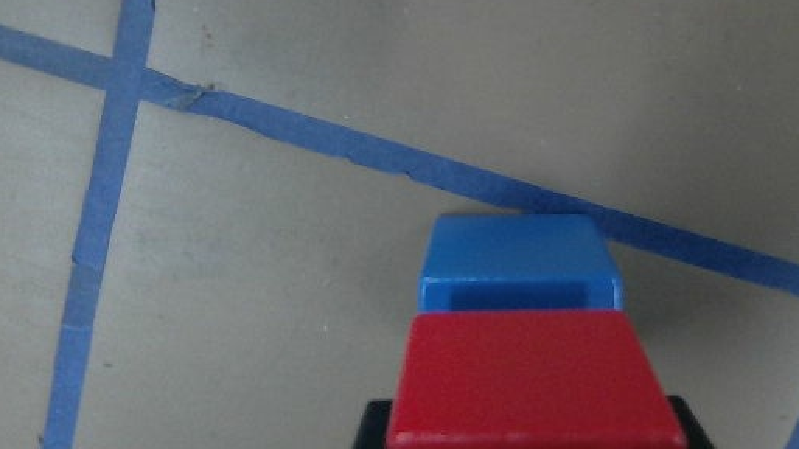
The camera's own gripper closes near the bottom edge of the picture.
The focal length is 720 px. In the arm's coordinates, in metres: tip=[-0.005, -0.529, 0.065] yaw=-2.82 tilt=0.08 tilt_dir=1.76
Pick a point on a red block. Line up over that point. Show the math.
Red block: pixel (537, 440)
Spot straight below the gripper: (511, 323)
Gap right in the image ≈ 0.001 m
Gap up in the image ≈ 0.021 m (as if seen from straight overhead; perspective puts the point's pixel below the landing spot)
Image right, in the arm's axes = (cos(yaw), sin(yaw)) = (cos(-2.82), sin(-2.82)) = (-0.949, -0.316)
Image up, in the arm's axes = (-sin(yaw), cos(yaw)) = (0.316, -0.949)
Move = gap right × image right + gap up × image up = 0.001 × (-0.949, -0.316) + 0.021 × (0.316, -0.949) = (0.006, -0.020) m
Target = tip + move = (-0.005, -0.529) + (0.006, -0.020) = (0.001, -0.549) m
Distance to move = √(0.006² + (-0.020)²) = 0.021 m
Already lined up (within 0.02 m)? 0.021 ≥ 0.02, so no
